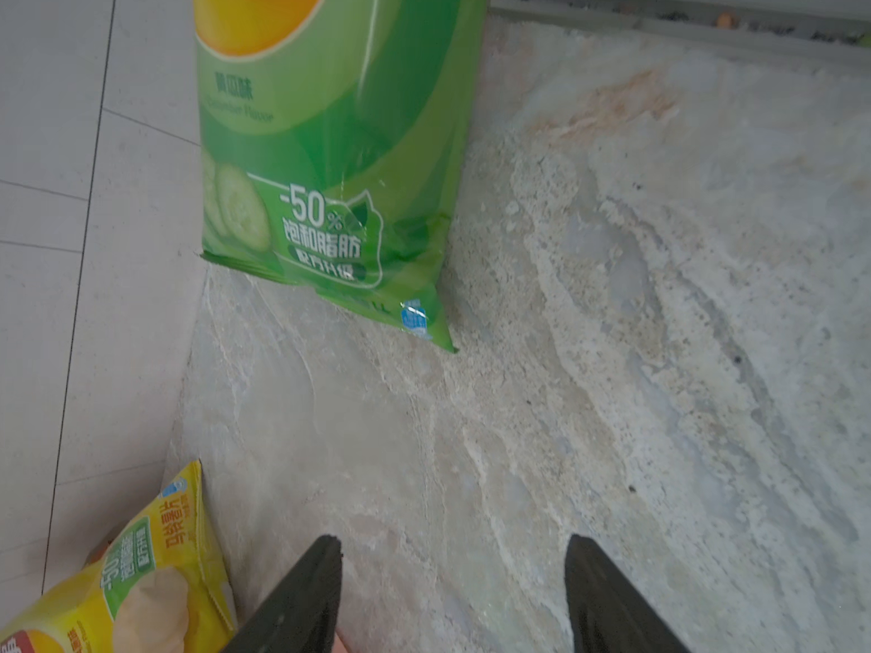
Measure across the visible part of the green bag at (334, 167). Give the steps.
True span ≈ 11.2 cm
Edges: (203, 167), (460, 167)
Span in pixels = 460 - 203 = 257 px
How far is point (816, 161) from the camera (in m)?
0.116
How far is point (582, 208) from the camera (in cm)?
15.3
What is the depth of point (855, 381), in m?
0.113
